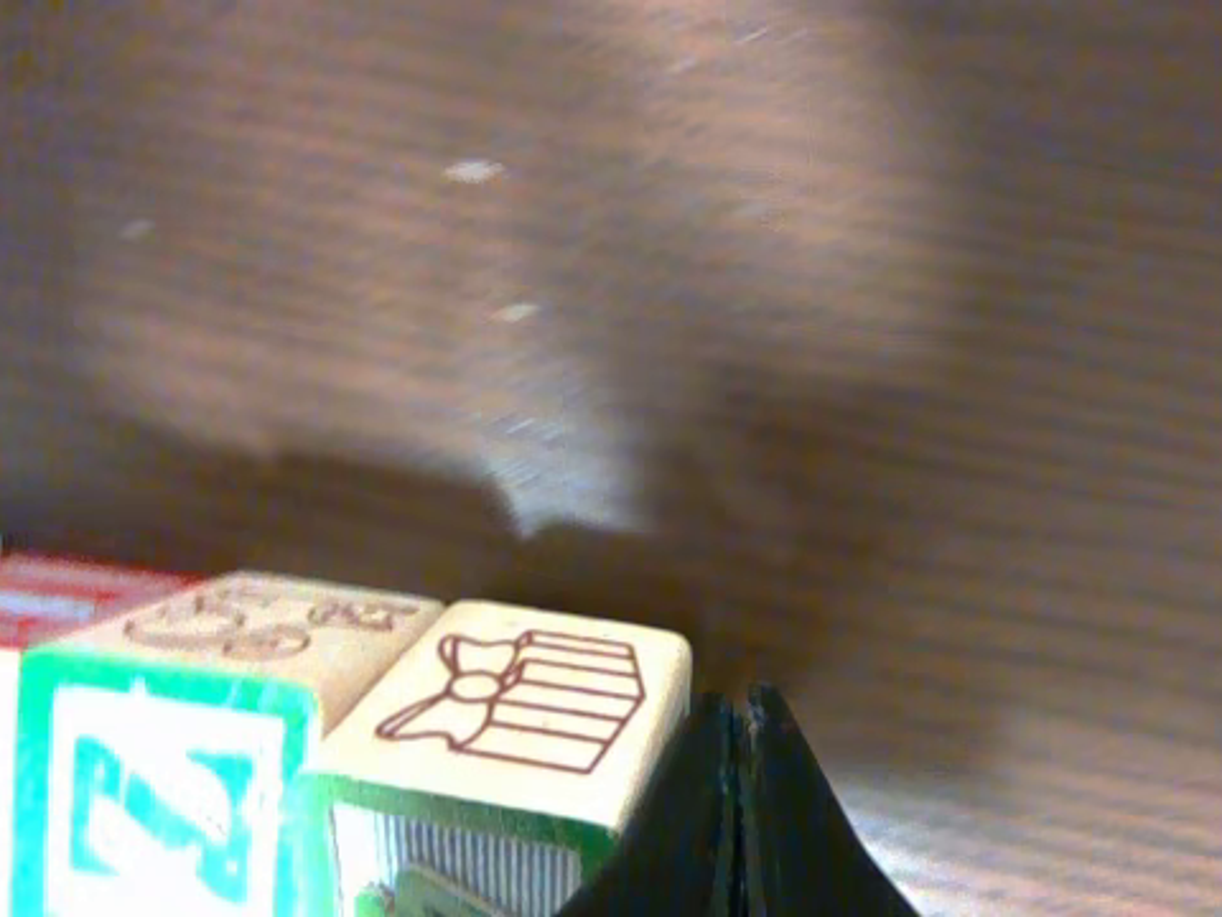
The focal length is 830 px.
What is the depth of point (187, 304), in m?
0.104
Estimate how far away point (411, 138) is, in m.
0.100
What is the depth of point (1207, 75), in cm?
9.3
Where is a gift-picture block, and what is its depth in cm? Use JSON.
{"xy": [474, 780], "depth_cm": 7.0}
